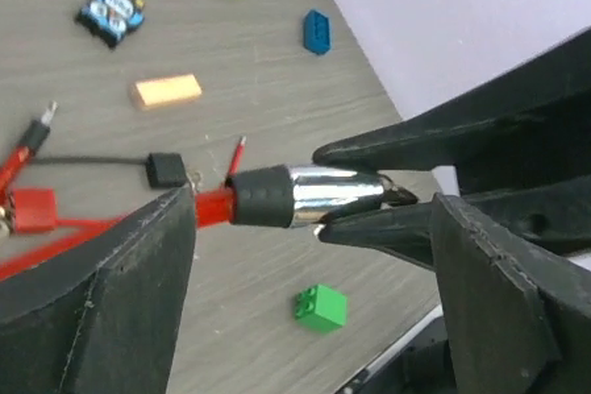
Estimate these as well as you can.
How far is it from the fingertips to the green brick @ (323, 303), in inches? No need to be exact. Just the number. 17
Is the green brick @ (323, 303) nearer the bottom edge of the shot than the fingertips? yes
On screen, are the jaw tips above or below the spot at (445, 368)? above
